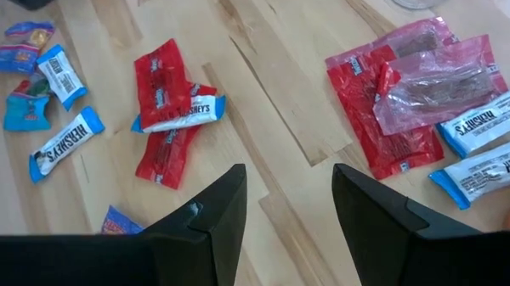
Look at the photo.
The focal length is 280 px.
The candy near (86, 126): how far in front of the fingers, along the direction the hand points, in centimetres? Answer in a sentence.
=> Along the tool axis, the candy near (86, 126) sits beyond the tool tip by 18.7 centimetres.
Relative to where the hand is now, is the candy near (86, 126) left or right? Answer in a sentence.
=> To reach the candy near (86, 126), the hand has to go left.
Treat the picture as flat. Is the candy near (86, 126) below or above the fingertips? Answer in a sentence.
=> The candy near (86, 126) appears above the fingertips in the picture.
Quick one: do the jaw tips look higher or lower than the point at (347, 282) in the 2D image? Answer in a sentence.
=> The jaw tips are higher in the 2D image.
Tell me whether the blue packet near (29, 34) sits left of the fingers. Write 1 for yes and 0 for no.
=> 1
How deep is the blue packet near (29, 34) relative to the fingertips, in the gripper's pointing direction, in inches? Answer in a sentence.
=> The forward distance from the fingertips along the tool axis to the blue packet near (29, 34) is 11.6 inches.
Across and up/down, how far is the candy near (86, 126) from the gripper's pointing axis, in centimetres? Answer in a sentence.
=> The in-plane displacement from the gripper axis to the candy near (86, 126) amounts to 21.3 centimetres left and 4.4 centimetres down.
